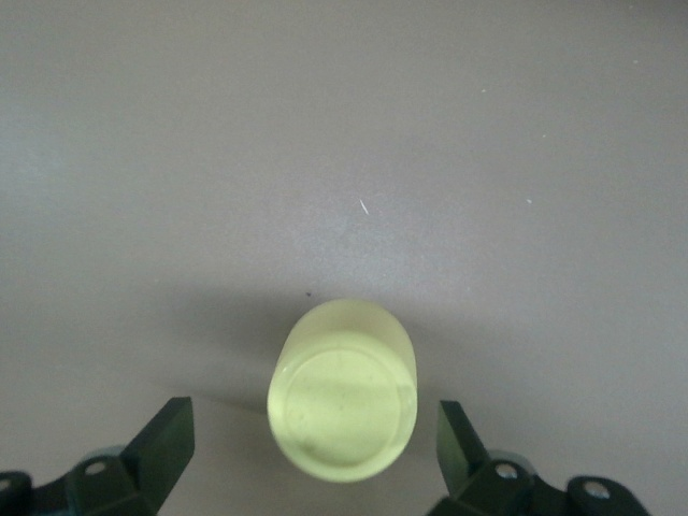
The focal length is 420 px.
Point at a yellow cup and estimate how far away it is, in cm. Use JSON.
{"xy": [342, 397], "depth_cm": 15.5}
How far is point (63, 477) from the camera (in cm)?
10.5
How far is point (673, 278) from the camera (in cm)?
23.4
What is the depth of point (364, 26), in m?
0.249
